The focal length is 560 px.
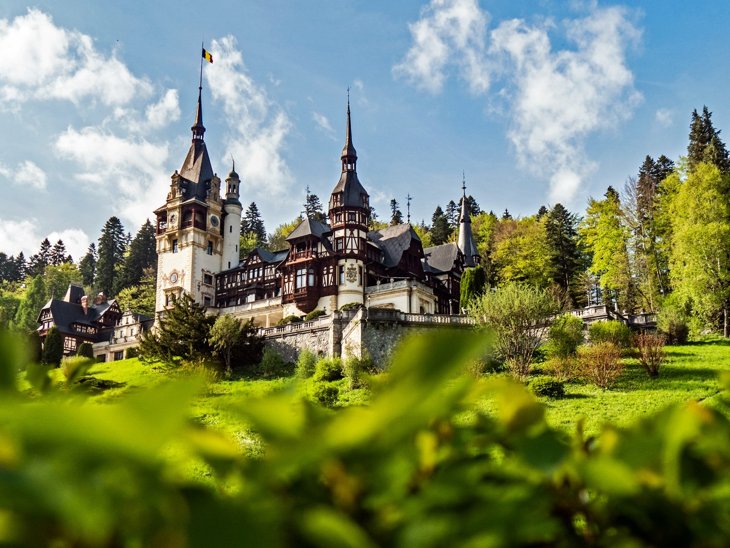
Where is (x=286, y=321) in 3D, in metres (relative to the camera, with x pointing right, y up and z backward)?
(-4.98, -3.01, -35.82)

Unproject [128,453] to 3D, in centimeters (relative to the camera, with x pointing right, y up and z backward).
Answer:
(-16, -12, -38)

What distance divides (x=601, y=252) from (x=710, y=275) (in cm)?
1105

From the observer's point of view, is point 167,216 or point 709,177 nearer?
point 709,177

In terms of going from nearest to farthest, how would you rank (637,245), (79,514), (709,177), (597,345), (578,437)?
1. (79,514)
2. (578,437)
3. (597,345)
4. (709,177)
5. (637,245)

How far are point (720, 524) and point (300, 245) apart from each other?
42.4 m

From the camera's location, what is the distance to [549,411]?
16480 mm

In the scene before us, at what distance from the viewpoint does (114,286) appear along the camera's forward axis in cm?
7152

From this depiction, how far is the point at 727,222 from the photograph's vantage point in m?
32.5

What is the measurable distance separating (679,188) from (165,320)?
33887 millimetres

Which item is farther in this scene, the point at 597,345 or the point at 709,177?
the point at 709,177

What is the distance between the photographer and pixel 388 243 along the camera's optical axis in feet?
152

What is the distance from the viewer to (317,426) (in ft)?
1.97

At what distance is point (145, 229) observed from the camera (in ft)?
253

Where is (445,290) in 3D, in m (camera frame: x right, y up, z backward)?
(6.79, -1.39, -47.40)

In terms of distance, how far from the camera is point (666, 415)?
0.60m

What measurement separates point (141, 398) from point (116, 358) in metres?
54.8

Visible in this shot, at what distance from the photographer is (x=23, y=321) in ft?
196

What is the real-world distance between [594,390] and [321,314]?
62.1 ft

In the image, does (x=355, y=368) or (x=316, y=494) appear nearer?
(x=316, y=494)

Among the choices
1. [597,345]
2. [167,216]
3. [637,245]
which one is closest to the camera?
[597,345]

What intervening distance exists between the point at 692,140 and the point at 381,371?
39.0 m

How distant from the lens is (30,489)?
41 cm
